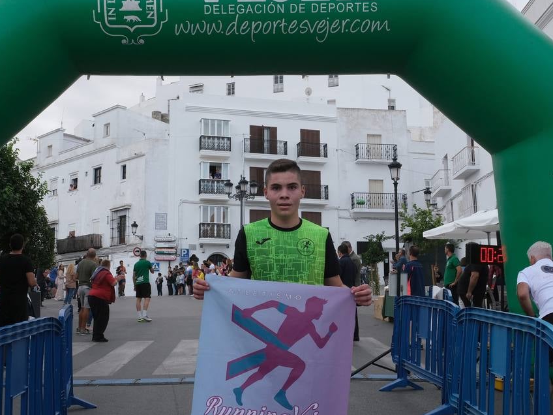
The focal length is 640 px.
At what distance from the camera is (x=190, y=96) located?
4322 cm

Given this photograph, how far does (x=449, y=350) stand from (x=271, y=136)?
39481 millimetres

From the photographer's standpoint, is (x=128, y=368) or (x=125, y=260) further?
(x=125, y=260)

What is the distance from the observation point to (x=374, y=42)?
7904mm

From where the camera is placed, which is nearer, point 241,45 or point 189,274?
point 241,45

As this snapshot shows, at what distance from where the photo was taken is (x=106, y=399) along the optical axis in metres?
6.93

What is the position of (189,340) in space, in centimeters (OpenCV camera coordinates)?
(-167, 254, 1215)

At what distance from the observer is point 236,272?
332cm

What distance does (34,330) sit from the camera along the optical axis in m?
4.35

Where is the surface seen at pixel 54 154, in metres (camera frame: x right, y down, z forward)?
(-18.17, -4.30, 51.83)

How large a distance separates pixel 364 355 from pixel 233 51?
5135 mm

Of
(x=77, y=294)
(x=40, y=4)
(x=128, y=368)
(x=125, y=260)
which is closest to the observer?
(x=40, y=4)

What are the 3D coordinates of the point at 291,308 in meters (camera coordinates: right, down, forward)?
(0.07, 0.49, 3.07)

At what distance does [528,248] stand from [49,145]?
51.0 meters

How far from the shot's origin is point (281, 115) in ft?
148

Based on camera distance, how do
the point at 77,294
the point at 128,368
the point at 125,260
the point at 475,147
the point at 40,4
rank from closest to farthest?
the point at 40,4 → the point at 128,368 → the point at 77,294 → the point at 475,147 → the point at 125,260

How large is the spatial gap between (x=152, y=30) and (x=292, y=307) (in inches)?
212

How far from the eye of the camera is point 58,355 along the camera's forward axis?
5.07m

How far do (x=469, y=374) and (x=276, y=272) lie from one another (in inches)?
105

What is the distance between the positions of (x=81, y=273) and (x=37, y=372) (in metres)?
9.97

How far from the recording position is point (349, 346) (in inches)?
123

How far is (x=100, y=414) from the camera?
6221 millimetres

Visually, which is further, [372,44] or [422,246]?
[422,246]
